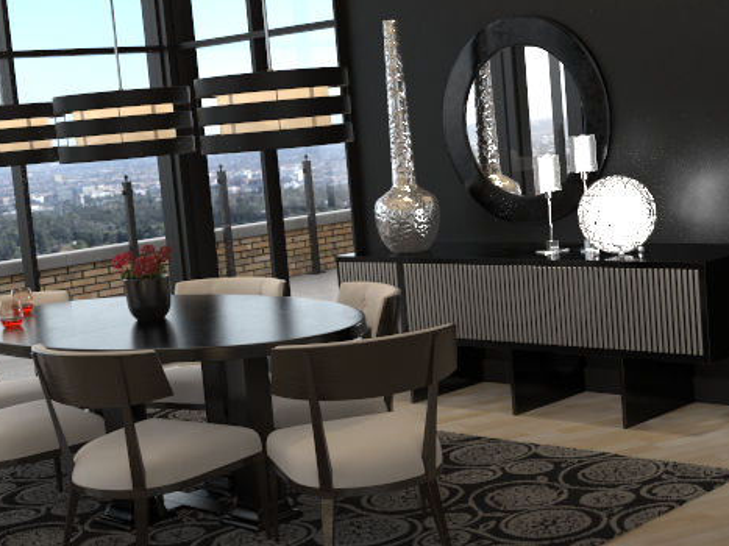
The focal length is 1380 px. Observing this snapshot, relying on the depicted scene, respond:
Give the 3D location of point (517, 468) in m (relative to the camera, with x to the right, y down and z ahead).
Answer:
(0.62, 0.80, 5.62)

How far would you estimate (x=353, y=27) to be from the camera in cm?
786

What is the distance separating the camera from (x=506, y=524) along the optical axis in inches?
193

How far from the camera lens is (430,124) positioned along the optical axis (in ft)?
24.8

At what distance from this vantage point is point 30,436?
5.26 metres

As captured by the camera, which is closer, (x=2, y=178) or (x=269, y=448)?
(x=269, y=448)

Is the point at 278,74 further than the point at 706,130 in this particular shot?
No

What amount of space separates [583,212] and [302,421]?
69.0 inches

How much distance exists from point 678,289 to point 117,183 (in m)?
4.13

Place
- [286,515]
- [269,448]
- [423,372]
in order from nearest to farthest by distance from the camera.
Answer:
[423,372] < [269,448] < [286,515]

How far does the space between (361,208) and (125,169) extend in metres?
1.71

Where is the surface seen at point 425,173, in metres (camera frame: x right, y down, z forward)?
(0.34, -0.55, 7.63)

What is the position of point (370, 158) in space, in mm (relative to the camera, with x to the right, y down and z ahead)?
(36, -658, 7911)

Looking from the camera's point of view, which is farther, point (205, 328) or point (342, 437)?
point (205, 328)

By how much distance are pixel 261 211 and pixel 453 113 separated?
5.70 feet

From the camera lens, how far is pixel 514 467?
5.66m

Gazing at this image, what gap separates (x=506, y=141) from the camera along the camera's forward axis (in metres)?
7.18

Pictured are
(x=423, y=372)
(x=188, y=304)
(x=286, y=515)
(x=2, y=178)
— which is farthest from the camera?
(x=2, y=178)

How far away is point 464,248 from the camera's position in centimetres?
716

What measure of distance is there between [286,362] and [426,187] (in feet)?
11.2

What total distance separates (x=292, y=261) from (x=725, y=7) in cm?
328

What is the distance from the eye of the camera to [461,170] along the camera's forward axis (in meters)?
7.41

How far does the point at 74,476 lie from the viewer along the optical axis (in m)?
4.82
